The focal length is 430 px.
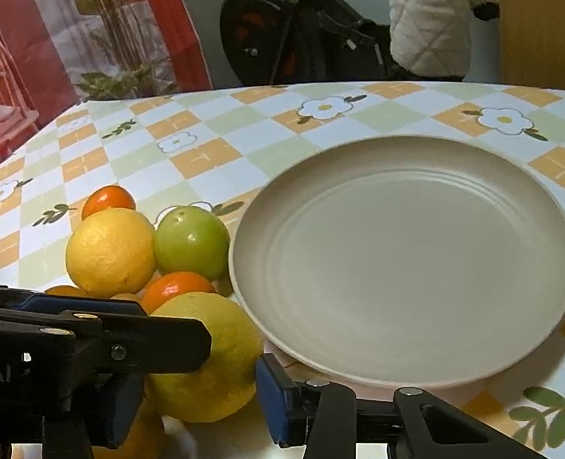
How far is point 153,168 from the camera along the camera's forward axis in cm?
38.9

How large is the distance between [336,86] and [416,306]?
1.056 ft

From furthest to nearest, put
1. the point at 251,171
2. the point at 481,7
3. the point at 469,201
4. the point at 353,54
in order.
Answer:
1. the point at 353,54
2. the point at 481,7
3. the point at 251,171
4. the point at 469,201

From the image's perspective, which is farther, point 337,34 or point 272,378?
point 337,34

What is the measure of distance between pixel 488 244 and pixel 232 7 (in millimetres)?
1296

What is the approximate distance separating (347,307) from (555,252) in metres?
0.121

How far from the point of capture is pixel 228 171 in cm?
35.6

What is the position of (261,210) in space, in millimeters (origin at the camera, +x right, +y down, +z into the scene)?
(-13, -12, 269)

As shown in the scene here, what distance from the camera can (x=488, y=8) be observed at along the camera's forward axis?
652 mm

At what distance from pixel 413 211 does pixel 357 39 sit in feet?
2.349

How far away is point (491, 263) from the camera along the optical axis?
217 millimetres

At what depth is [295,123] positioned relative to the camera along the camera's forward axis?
40.4 cm

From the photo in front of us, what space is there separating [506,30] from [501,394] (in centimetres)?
53.5

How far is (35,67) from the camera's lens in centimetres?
84.3

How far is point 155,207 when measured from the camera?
0.336 m

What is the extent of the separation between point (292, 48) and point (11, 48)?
0.784 meters

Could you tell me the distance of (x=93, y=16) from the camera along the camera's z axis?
895 mm

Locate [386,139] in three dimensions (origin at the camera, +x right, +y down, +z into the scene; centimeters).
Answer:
(7.6, -6.4, 29.5)

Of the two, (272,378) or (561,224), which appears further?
(561,224)

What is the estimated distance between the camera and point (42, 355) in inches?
3.07

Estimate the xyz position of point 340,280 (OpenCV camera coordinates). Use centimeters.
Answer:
(3.2, 2.7, 23.3)

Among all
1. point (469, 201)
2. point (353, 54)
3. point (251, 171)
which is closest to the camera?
point (469, 201)

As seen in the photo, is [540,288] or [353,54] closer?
[540,288]
